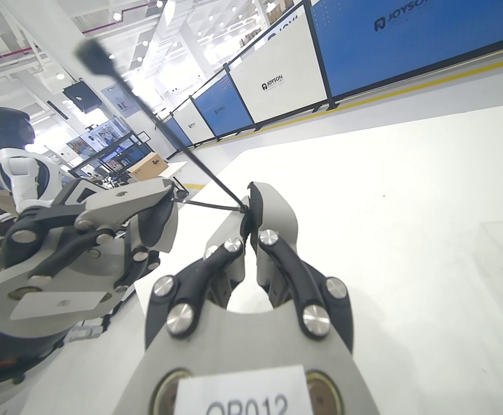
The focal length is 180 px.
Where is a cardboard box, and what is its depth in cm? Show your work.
Position in the image: (151, 166)
Edges: (135, 177), (161, 158)
Apparent size = √((161 - 135)² + (177 - 158)²) = 32 px
Real size ≈ 24.9 cm
Depth = focal length · real size / apparent size = 180 · 24.9 / 32 = 140.1 cm
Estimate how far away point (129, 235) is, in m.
0.13
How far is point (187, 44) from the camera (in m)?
4.11
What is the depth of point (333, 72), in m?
1.82
